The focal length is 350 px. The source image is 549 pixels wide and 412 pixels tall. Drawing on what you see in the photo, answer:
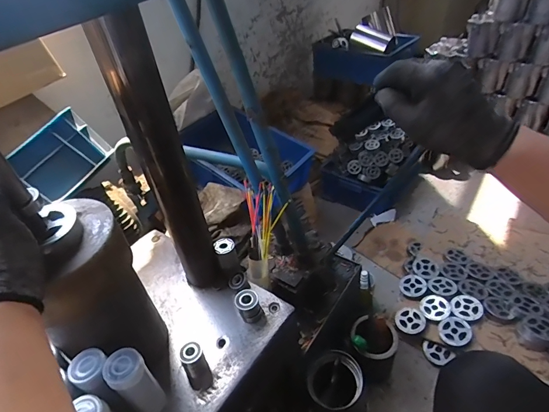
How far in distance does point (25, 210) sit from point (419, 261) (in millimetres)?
1054

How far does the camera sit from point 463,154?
1.221ft

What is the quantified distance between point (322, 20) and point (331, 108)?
628 millimetres

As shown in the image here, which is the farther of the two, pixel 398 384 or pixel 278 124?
pixel 278 124

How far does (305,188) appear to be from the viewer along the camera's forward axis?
4.066ft

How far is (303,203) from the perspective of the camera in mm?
1218

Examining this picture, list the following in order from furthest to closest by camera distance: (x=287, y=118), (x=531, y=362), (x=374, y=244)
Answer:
(x=287, y=118) → (x=374, y=244) → (x=531, y=362)

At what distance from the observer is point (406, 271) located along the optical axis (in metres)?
1.121

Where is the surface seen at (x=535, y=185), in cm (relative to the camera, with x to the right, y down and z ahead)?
(26.9, -2.1, 36.1)

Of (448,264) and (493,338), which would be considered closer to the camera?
(493,338)

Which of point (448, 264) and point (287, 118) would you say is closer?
point (448, 264)

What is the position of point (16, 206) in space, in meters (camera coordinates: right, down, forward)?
(-0.263, 0.001, 0.359)

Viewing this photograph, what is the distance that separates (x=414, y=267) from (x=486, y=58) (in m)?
1.016

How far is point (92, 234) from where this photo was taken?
0.415 m

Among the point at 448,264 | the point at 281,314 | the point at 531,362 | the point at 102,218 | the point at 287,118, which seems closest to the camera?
the point at 102,218

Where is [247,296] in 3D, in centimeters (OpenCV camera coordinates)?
(-4.5, 15.1, 58.3)

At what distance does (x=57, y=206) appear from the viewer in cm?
42.1

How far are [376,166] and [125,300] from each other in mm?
1030

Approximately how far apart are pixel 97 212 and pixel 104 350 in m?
0.175

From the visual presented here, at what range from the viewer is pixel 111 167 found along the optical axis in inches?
35.46

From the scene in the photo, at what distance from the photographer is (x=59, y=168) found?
663mm

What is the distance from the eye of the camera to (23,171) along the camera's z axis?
62.2cm

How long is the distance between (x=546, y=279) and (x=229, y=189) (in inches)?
36.97
